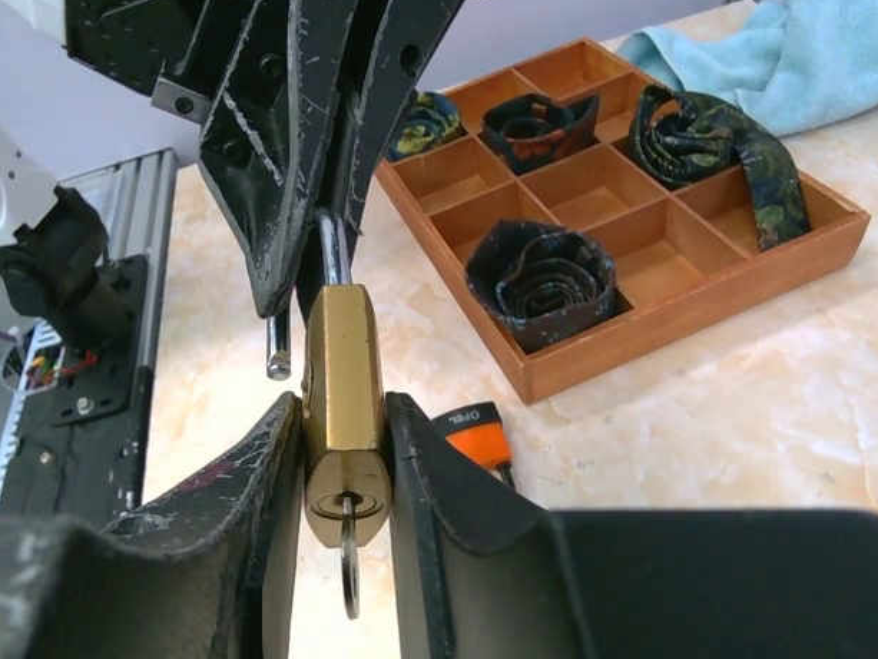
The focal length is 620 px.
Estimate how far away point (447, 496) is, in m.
0.084
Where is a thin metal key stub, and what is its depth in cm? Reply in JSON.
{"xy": [350, 533], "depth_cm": 12.4}
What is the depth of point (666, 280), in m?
0.473
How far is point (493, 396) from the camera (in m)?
0.447
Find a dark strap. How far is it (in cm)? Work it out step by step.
Pixel: (688, 143)
Edge pixels: (638, 106), (807, 216)
Size in the image = sqrt((807 - 638)^2 + (216 - 106)^2) = 202 px
Real size: about 15.3 cm
Depth = focal length * real size / size in the image = 620 * 15.3 / 202 = 47.0 cm
